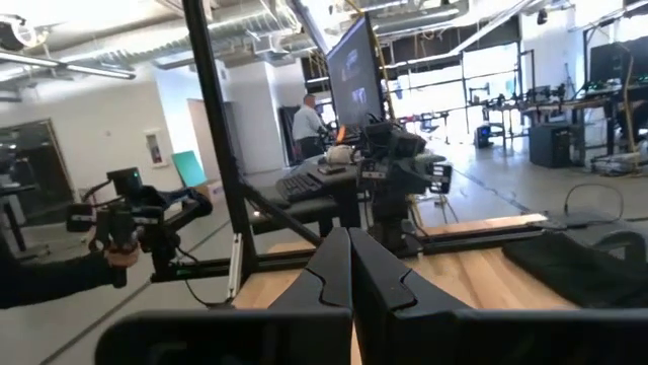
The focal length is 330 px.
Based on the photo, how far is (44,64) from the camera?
366.9 cm

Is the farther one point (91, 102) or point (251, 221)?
point (91, 102)

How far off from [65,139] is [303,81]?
3698 mm

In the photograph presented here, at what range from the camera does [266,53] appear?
17.272 feet

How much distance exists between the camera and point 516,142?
562.6 centimetres

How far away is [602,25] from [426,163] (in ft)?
18.518

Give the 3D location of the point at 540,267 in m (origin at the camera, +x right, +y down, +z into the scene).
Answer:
(0.395, 0.144, 0.590)

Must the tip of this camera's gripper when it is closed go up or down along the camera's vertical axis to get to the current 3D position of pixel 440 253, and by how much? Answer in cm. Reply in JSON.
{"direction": "down", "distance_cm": 13.4}

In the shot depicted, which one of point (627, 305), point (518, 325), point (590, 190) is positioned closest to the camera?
point (518, 325)

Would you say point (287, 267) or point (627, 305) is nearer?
point (627, 305)

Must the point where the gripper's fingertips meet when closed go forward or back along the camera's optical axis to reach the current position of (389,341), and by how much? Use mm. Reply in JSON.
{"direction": "back", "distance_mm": 42}

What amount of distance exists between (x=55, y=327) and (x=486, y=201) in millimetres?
4004

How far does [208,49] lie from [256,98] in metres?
4.992

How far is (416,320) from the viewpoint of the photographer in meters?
0.055

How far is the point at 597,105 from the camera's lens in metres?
3.867

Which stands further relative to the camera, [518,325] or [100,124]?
[100,124]

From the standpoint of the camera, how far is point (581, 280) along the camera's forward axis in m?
0.520

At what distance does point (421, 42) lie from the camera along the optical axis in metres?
5.330

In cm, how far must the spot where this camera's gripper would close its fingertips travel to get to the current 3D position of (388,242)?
68.4

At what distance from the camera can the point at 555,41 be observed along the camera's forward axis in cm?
494.0

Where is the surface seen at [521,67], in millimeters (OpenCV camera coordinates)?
(3223, -1913, 5245)

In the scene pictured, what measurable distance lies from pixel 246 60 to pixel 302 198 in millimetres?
4876

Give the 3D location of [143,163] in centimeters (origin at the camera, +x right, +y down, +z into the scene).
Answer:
(-277.5, -36.4, 514.7)

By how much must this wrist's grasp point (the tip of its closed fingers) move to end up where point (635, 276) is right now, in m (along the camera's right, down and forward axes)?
(0.434, 0.107, 0.354)

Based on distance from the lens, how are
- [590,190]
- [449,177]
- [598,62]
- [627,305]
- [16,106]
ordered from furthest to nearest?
[16,106] > [598,62] > [590,190] > [449,177] > [627,305]

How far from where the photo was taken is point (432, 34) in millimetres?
5326

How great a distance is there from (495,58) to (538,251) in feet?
18.642
